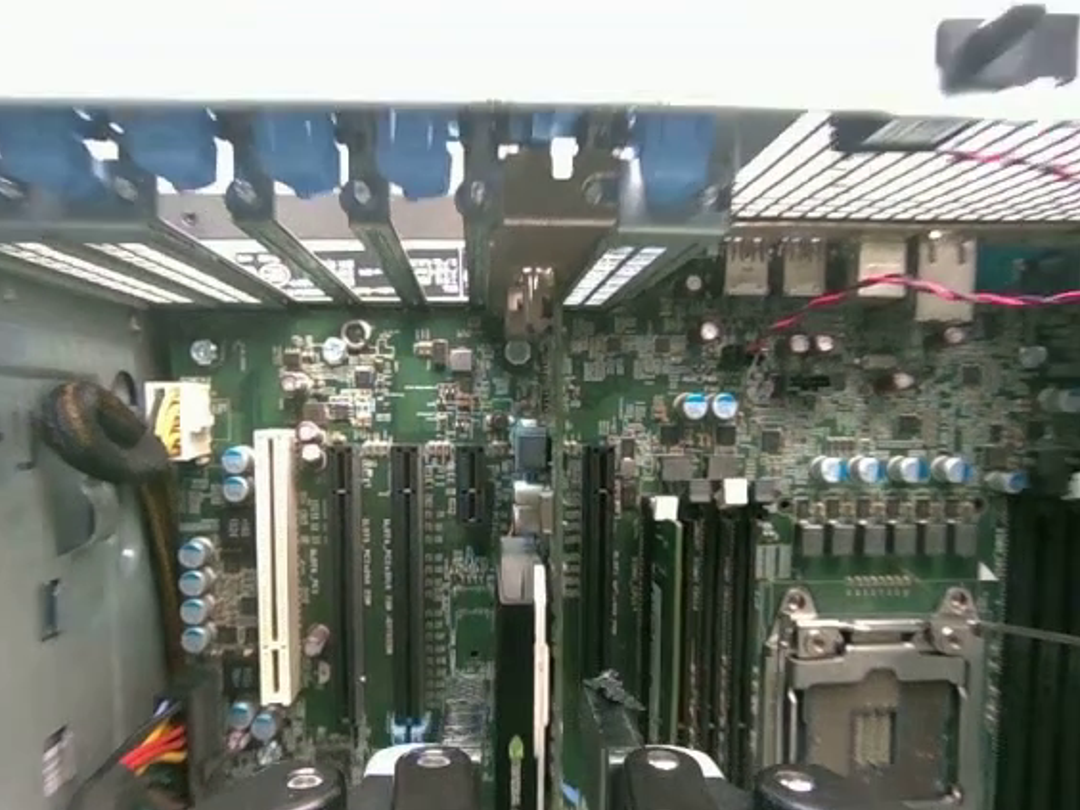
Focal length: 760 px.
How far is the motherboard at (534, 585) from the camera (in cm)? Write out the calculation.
Actual span ≈ 27.1 cm
Endpoints: (186, 632), (1006, 523)
Span in pixels = √((1006 − 186)² + (632 − 523)²) = 827 px
Depth = focal length × actual span / span in pixels = 760 × 27.1 / 827 = 24.9 cm
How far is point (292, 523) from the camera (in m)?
0.237
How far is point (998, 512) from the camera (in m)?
0.250
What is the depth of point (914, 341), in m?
0.245
